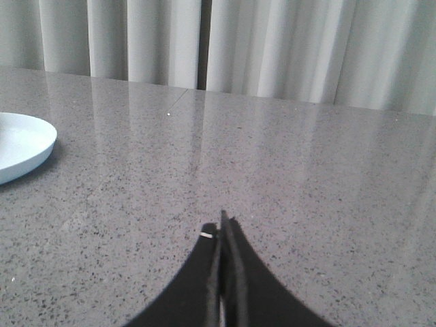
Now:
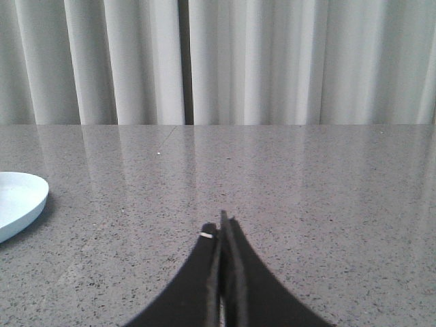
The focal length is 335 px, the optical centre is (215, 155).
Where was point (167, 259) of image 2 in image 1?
[173, 218]
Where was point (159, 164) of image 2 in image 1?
[169, 125]
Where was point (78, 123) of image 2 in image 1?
[87, 75]
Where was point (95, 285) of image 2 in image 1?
[100, 234]
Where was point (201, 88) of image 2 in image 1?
[217, 52]
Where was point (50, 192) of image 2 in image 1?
[58, 139]
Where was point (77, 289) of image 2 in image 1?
[81, 236]
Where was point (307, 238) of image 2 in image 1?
[315, 214]
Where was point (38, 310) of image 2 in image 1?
[41, 252]
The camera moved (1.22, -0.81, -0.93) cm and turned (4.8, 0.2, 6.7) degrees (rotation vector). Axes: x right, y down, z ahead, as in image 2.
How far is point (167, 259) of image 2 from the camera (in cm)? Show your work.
In image 1: (173, 218)
Lens distortion: small
Without the rotation = (173, 218) rotated by (-4.8, -0.2, -6.7) degrees = (180, 252)
Disparity in x = 180 - 167 = 13 px
Pixels from centre = 180 - 215 = -35 px
Depth = (focal length × move right - pixels from centre × move ahead) / disparity = (335 × 1.22 - (-35) × (-0.93)) / 13 = (408.7 - 32.55) / 13 = 376.15 / 13 = 28.9 cm
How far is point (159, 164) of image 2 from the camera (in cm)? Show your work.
In image 1: (169, 125)
Lens distortion: small
Without the rotation = (169, 125) rotated by (-4.8, -0.2, -6.7) degrees = (166, 159)
Disparity in x = 166 - 159 = 7 px, too small to triangulate
Depth by eye ≈ 51.4 cm
